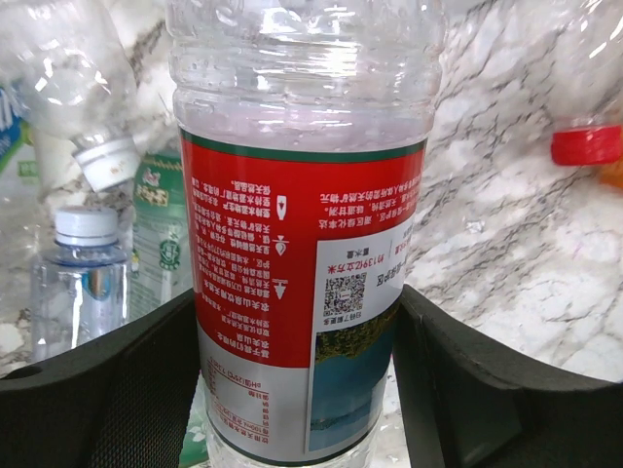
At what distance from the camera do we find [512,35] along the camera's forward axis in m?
0.237

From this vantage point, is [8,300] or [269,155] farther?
[8,300]

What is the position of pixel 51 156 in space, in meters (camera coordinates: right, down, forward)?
(-0.165, -0.049, 0.269)

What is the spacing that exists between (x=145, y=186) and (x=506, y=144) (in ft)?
0.669

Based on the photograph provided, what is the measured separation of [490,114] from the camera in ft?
0.809

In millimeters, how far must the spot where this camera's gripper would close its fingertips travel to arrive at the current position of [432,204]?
141

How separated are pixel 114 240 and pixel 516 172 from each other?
0.798ft

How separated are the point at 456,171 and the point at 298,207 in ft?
0.634

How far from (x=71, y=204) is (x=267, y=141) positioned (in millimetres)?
242

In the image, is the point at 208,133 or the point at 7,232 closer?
the point at 208,133

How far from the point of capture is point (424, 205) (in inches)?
10.21

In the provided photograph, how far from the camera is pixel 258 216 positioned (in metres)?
0.089

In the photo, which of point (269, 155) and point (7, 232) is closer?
point (269, 155)

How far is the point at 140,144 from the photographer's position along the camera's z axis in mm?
263

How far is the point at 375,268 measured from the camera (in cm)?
9.9

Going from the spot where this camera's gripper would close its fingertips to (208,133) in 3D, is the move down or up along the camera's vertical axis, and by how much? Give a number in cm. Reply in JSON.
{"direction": "up", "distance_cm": 4.1}

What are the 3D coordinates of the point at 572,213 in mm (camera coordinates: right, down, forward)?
(160, -13, 254)

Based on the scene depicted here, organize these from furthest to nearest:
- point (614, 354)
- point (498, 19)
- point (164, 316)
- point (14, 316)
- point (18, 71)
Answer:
point (14, 316)
point (614, 354)
point (498, 19)
point (18, 71)
point (164, 316)

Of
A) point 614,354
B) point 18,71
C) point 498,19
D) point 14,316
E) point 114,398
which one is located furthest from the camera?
point 14,316

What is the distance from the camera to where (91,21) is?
236 mm

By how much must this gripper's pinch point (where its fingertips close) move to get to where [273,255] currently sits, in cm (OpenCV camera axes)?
(-0.4, -1.6, -5.7)

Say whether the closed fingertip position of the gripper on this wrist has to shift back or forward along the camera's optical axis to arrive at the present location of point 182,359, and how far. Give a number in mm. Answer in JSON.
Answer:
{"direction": "back", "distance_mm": 33}

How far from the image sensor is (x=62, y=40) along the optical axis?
0.215 m

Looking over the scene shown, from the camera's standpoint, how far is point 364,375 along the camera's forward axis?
114 mm

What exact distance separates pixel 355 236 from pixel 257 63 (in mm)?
40

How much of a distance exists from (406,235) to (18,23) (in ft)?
0.874

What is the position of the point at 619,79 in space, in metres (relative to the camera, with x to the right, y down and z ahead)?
(0.177, -0.089, 0.237)
